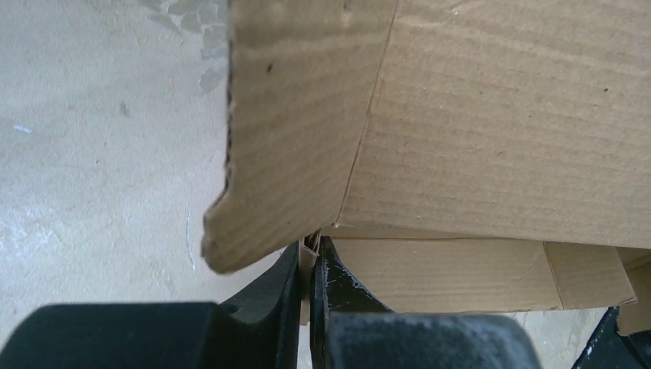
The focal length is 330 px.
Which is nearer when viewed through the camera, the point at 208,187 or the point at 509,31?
the point at 509,31

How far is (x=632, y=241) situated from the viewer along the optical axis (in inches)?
4.40

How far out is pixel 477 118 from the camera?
0.265ft

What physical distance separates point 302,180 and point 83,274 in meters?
0.182

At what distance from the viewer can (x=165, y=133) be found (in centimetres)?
22.2

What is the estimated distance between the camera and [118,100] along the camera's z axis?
0.216m

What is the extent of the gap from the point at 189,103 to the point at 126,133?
0.046 meters

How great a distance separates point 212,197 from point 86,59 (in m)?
0.123

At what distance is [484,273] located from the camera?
0.186m

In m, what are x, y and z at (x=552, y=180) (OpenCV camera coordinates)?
(0.062, -0.002, 0.092)

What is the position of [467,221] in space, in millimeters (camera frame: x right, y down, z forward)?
(40, 10, 96)

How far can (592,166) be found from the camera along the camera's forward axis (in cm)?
9.1

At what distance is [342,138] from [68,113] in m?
0.212

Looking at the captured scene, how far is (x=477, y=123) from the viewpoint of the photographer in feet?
0.267

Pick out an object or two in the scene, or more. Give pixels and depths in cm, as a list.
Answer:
- box (491, 115): 8.1 cm

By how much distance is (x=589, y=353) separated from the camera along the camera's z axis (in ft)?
1.027

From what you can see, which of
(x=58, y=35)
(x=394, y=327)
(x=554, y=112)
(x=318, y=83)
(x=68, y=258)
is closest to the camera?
(x=394, y=327)

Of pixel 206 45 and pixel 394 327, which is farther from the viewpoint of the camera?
pixel 206 45
